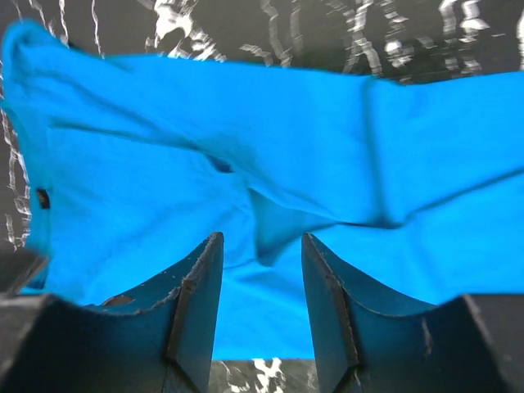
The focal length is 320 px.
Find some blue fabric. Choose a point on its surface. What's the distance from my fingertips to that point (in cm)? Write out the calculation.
Where the fingertips would meet: pixel (261, 241), depth ~ 14.9 cm
Blue fabric: pixel (155, 153), depth ~ 25.8 cm
Forward = object depth - fingertip depth = 25.8 - 14.9 = 10.9 cm
Right of the fingertips ~ -8.6 cm
Down from the fingertips ~ -5.7 cm
Total distance = sqrt(forward**2 + right**2 + down**2) = sqrt(10.9**2 + (-8.6)**2 + (-5.7)**2) = 15.0 cm
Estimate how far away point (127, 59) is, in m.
0.256
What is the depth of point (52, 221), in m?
0.266
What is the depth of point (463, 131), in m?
0.235
